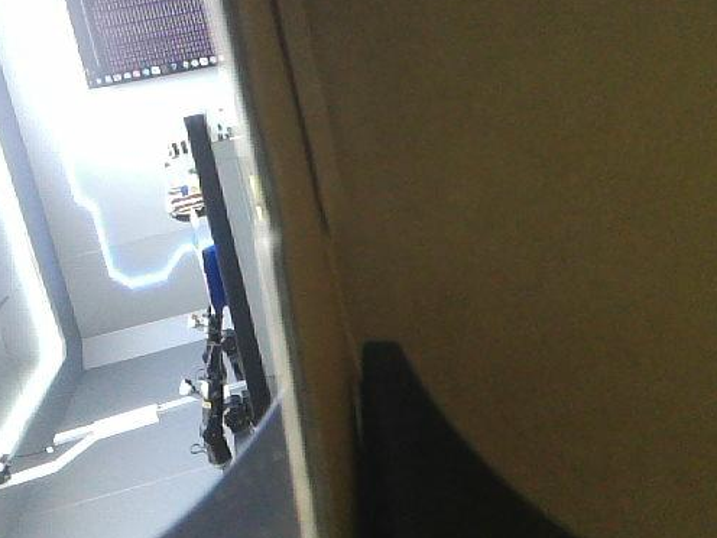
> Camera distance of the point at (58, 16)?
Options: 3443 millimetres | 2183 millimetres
3443 millimetres
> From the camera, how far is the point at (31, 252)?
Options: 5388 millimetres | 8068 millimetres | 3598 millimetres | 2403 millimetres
3598 millimetres
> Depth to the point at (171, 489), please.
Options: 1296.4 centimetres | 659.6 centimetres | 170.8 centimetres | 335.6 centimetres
335.6 centimetres
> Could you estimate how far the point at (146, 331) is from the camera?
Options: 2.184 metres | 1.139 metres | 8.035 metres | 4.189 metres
4.189 metres
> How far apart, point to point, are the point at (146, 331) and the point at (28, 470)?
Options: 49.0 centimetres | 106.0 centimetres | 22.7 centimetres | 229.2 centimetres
229.2 centimetres
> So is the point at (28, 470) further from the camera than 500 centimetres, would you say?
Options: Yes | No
No
